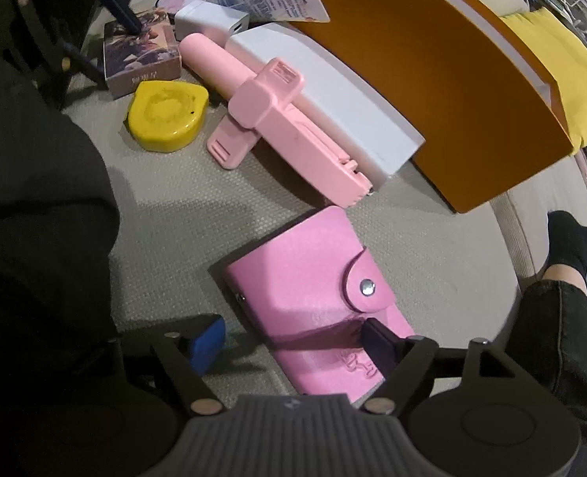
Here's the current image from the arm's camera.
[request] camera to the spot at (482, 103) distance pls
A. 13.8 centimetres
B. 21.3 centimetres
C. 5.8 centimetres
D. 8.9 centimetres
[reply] A. 13.8 centimetres
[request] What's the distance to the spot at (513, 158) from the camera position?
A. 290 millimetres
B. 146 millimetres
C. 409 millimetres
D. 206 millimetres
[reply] B. 146 millimetres
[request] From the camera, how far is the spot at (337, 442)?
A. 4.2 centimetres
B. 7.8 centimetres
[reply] A. 4.2 centimetres
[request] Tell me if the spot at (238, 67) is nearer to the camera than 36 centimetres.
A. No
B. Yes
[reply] B. Yes
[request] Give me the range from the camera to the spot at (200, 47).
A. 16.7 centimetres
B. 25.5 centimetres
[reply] A. 16.7 centimetres
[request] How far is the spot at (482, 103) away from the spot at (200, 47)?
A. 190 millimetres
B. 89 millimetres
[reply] A. 190 millimetres
